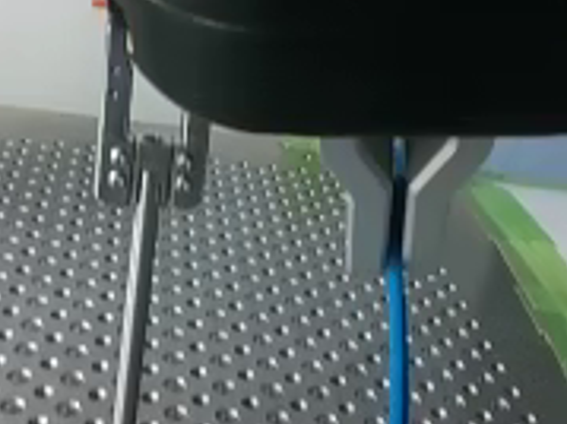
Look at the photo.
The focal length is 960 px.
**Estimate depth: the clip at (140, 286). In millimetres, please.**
305

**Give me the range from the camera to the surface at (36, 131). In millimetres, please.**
648

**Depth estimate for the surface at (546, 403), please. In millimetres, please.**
426

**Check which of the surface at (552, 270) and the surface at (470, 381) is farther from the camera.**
surface at (552, 270)

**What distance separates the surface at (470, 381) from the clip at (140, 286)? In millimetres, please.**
191

